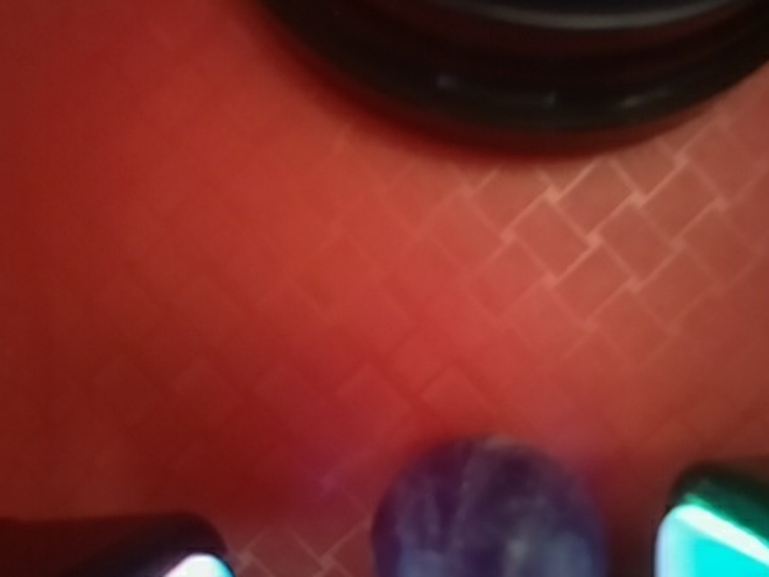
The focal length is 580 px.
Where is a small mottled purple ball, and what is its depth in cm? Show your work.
Position in the image: (488, 533)
Edge pixels: (375, 569), (604, 541)
Apparent size = sqrt((604 - 375)**2 + (569 - 541)**2) = 231 px
Actual size ~ 2.5 cm
Distance = focal length * actual size / apparent size = 580 * 2.5 / 231 = 6.3 cm
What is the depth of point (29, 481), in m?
0.076
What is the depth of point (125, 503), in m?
0.077
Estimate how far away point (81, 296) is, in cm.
7.6
